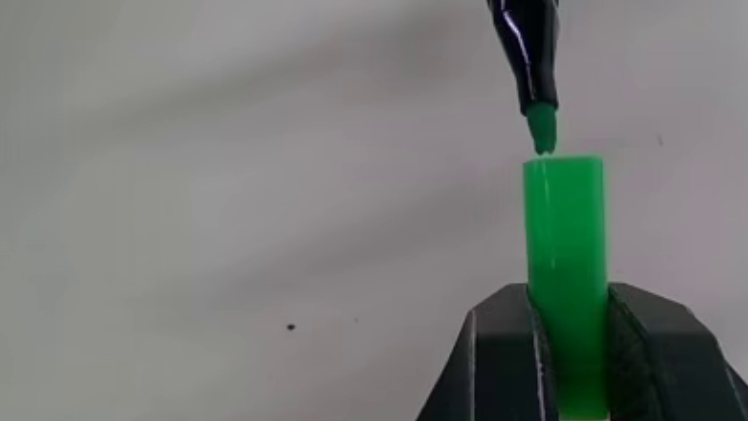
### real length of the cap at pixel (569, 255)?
1.3 inches.

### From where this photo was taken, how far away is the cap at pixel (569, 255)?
3.7 inches.

